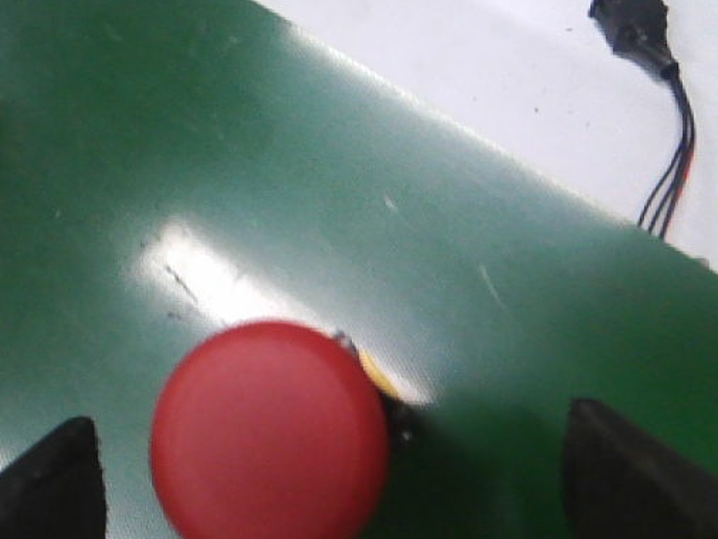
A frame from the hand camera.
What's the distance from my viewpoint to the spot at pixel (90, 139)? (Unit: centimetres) roughly 20.5 centimetres
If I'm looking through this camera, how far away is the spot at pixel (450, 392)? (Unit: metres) roughly 0.178 metres
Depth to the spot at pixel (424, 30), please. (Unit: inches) roughly 11.2 inches
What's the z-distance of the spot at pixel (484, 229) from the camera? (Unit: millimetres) roughly 187 millimetres
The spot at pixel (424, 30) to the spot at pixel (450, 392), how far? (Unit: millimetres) roughly 166 millimetres
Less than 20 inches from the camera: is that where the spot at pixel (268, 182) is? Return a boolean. true
